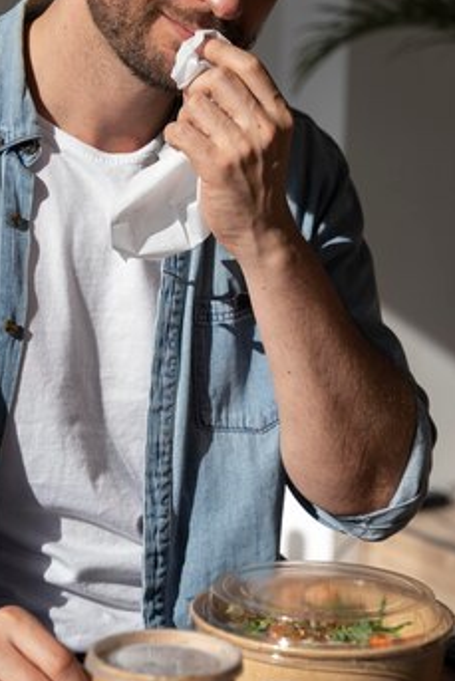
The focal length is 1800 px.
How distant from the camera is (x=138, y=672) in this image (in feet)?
3.67

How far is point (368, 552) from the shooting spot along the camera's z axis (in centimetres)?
425

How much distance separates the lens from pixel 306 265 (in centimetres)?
162

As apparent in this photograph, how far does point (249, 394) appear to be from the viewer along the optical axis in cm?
180

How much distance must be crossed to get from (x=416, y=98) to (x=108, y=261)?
2642 mm

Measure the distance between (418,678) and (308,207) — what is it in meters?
0.67

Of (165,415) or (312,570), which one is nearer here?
(312,570)

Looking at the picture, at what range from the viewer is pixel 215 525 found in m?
1.77

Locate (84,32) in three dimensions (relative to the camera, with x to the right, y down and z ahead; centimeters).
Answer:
(-14, -30, 176)

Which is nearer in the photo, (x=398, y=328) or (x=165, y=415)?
(x=165, y=415)

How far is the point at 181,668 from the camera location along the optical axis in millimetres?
1140

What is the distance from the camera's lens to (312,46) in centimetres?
413

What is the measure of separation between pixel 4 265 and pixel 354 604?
0.54m

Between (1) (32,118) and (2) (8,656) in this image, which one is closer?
(2) (8,656)

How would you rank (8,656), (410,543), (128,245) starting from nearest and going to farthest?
(8,656) < (128,245) < (410,543)

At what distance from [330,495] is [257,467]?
0.14m

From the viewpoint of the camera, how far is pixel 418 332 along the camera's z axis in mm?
4412

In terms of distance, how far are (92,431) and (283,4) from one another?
8.56ft

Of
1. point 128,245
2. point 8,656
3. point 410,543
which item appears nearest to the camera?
point 8,656

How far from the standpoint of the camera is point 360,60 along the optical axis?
4208 mm

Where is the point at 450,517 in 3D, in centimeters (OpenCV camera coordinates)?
(54, 43, 441)

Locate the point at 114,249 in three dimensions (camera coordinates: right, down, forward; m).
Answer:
(-0.11, -0.09, 1.76)

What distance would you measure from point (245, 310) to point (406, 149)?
2.55 meters
